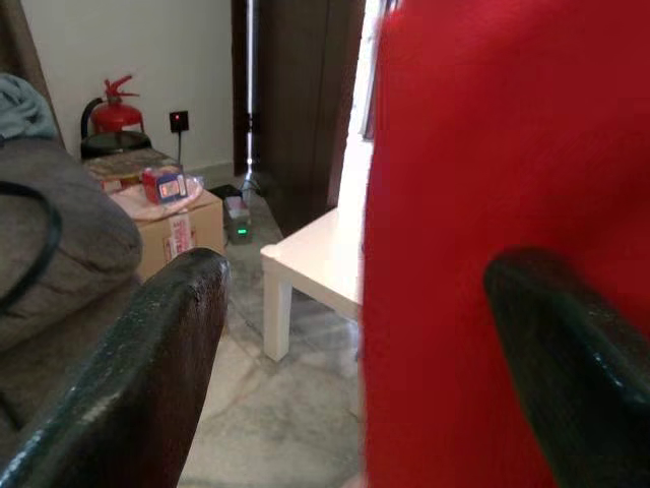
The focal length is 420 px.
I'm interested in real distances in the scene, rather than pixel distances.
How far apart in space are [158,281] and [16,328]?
57.0cm

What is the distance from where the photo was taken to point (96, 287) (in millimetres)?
566

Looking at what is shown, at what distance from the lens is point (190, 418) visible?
0.246 ft

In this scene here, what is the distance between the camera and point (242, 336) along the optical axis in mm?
1159

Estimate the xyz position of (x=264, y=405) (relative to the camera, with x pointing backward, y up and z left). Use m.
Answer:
(-0.994, -0.388, 0.152)

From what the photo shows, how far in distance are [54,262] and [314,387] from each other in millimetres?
701

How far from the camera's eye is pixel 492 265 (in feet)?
0.31

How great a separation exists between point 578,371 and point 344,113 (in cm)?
99.7

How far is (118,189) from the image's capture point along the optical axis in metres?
0.93

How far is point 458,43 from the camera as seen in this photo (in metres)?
0.11

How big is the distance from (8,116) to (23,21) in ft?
1.49

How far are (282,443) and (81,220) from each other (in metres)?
0.65

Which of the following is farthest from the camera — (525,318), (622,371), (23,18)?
(23,18)

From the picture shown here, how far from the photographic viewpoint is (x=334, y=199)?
1.13 metres

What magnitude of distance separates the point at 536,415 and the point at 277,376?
1.05 meters

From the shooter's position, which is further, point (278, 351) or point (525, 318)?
point (278, 351)

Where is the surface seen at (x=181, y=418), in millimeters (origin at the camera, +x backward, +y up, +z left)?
(-70, -29, 25)

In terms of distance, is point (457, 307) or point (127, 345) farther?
point (457, 307)

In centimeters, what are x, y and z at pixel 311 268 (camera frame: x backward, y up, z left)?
(-89.9, -5.2, 3.5)

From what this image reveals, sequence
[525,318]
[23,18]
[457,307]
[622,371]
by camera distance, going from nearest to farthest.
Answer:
[622,371]
[525,318]
[457,307]
[23,18]

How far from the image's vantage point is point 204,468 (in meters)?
0.87

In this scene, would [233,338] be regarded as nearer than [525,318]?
No

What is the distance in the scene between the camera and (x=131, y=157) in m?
1.02
